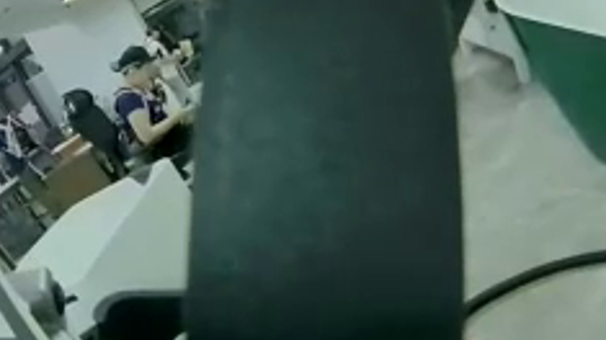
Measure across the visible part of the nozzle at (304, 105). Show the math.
Real size ~ 4.2 cm
Edges: (205, 97), (454, 119)
Size in pixels = sqrt((454 - 205)**2 + (119 - 97)**2) = 250 px
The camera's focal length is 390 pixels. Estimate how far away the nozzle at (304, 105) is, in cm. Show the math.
Distance = focal length * real size / size in pixels = 390 * 4.2 / 250 = 6.6 cm
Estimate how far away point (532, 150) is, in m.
1.540
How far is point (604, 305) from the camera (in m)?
0.837
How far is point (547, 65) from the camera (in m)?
1.250
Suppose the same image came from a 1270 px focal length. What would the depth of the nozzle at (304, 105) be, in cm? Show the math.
Distance = focal length * real size / size in pixels = 1270 * 4.2 / 250 = 21.3 cm
